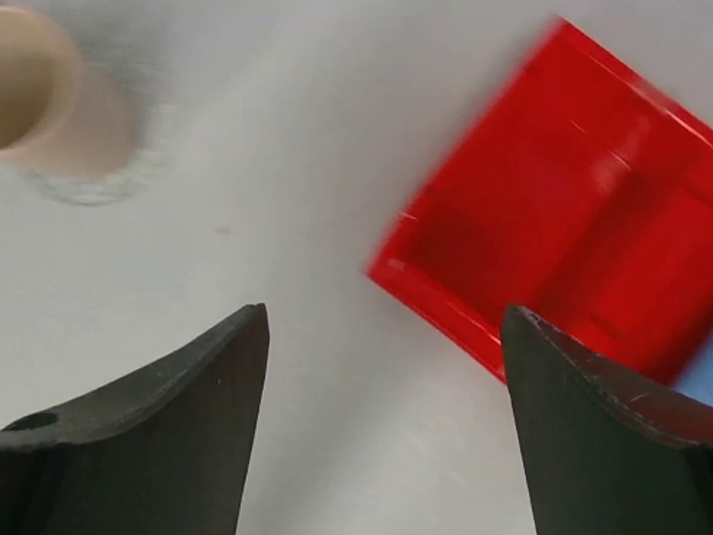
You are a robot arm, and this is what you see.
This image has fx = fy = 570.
**Question:** Say the depth of the surface at <322, 473>.
(a) 0.373 m
(b) 0.530 m
**Answer:** a

**Question:** What's the distance to the surface at <384, 441> from the camera position?
(a) 0.372 m
(b) 0.187 m
**Answer:** a

**Question:** Which is closer to where the photo was taken from, the surface at <635, 123> or the surface at <384, 18>?
(a) the surface at <635, 123>
(b) the surface at <384, 18>
**Answer:** a

**Question:** What's the depth to the surface at <667, 334>?
(a) 0.359 m
(b) 0.759 m
**Answer:** a

**Question:** Can you tell how far the surface at <119, 338> is from the camera?
(a) 0.385 m
(b) 0.231 m
(c) 1.070 m
(d) 0.642 m
**Answer:** a

